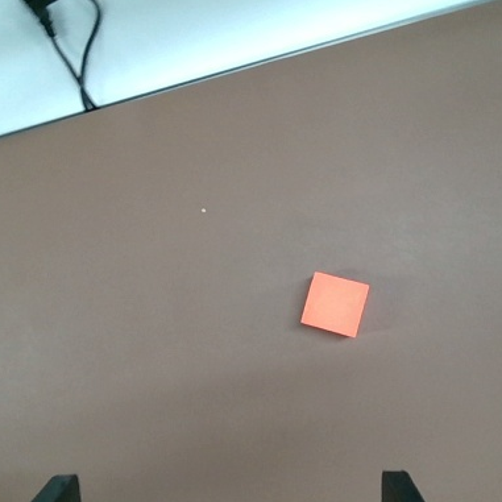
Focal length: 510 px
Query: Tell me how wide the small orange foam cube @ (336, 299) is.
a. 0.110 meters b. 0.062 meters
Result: b.
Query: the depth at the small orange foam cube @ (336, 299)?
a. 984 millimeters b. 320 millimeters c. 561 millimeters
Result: c.
